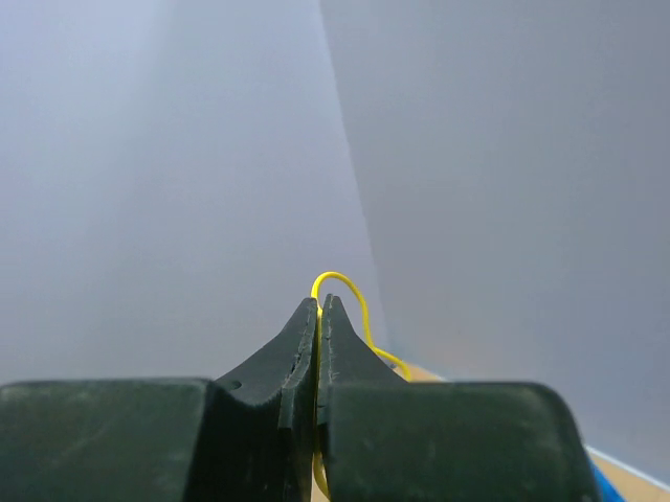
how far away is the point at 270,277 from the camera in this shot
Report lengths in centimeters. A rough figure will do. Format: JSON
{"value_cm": 80}

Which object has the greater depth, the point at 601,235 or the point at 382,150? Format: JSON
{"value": "point at 382,150"}

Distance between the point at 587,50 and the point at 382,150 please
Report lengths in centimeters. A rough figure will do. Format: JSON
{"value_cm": 38}

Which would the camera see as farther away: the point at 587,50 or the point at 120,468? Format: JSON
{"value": "point at 587,50"}

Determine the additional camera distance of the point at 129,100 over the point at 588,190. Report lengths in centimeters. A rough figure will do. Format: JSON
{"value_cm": 10}

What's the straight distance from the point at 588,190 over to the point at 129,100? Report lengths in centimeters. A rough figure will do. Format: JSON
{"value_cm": 66}

